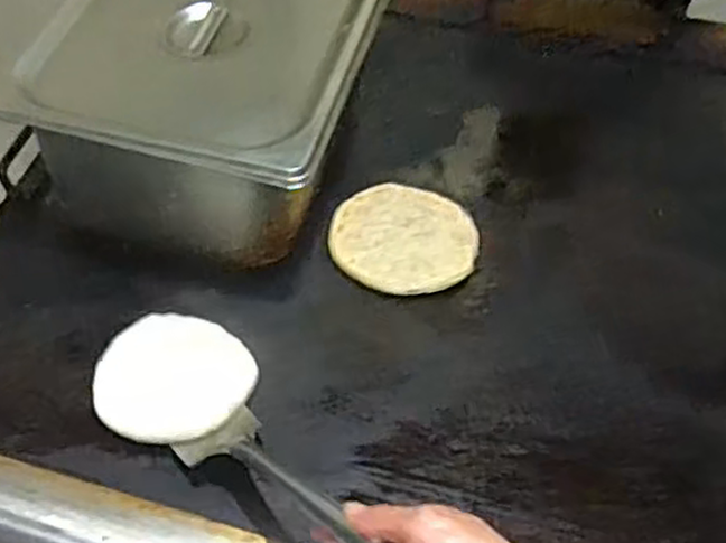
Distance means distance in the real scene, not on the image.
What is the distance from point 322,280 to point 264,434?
0.15 meters

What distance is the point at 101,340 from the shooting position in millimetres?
681

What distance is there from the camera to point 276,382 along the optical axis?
68.1 cm

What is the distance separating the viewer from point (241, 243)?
28.17 inches

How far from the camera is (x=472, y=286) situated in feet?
2.51

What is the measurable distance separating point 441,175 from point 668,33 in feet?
1.10

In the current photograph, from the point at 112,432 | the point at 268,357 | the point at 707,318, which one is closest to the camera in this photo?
the point at 112,432

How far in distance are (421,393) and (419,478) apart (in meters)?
0.08

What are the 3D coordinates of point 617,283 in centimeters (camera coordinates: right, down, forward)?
(21.5, 1.4, 79.1)

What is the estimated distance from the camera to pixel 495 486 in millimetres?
639

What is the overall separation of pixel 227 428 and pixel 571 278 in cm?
33.6

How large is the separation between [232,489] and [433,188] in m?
0.35

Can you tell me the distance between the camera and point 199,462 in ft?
2.02

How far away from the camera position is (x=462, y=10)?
1.04 meters

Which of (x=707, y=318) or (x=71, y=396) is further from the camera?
(x=707, y=318)

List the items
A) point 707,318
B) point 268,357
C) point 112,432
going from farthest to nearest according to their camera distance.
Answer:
point 707,318, point 268,357, point 112,432

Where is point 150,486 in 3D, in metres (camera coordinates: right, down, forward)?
(-0.157, 0.160, 0.619)

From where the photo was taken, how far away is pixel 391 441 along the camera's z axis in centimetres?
65.8

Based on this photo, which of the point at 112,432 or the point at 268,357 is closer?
the point at 112,432

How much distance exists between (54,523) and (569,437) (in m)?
0.39

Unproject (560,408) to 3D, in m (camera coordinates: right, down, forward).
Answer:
(0.151, 0.109, 0.700)

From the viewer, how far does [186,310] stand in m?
0.71

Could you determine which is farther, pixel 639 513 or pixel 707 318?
pixel 707 318
